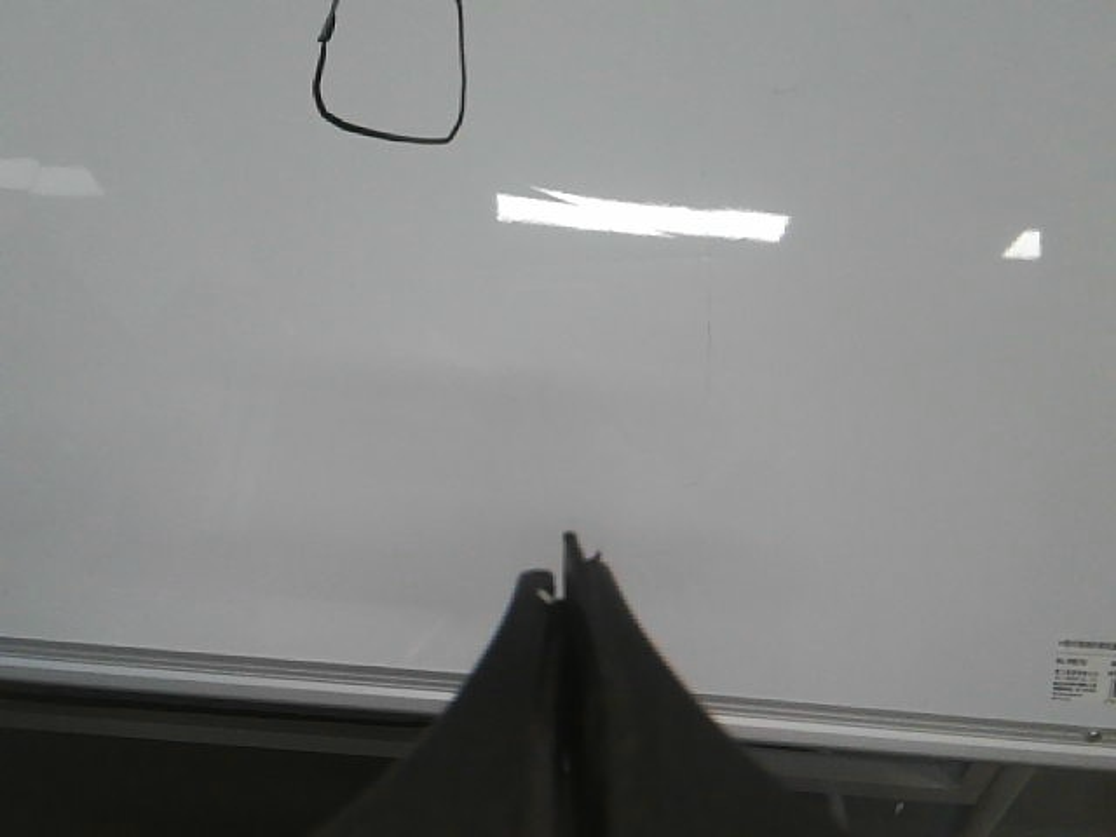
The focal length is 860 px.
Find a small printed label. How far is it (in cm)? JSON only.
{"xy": [1087, 661], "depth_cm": 38.1}
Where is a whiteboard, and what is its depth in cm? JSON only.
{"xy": [326, 374], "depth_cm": 36.1}
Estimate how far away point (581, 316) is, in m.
0.357
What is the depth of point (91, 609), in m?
0.379
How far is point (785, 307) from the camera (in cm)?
35.7
